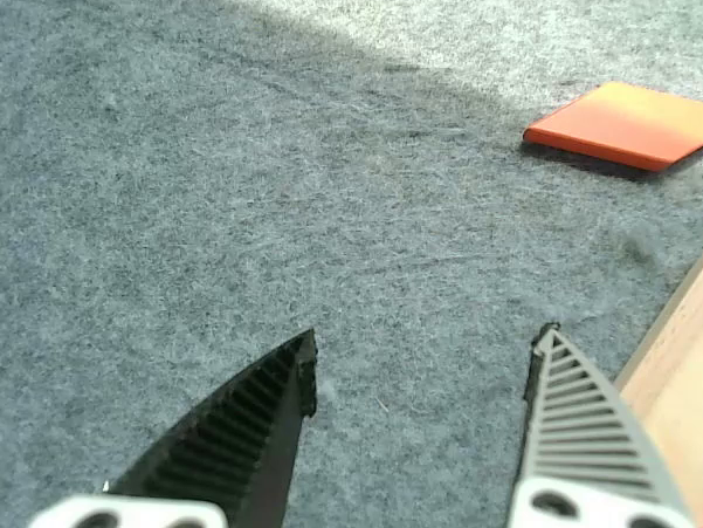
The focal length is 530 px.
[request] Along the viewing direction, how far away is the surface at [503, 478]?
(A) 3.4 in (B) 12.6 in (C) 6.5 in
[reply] (C) 6.5 in
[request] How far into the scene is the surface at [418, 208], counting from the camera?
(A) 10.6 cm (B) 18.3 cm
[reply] (B) 18.3 cm
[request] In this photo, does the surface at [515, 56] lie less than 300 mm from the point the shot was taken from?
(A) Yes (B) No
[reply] (A) Yes
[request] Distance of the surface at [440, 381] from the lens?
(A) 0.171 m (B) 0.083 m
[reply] (A) 0.171 m
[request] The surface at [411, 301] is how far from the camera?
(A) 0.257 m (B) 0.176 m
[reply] (B) 0.176 m
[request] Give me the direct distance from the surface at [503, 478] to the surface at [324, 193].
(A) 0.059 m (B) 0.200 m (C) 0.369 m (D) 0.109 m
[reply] (D) 0.109 m
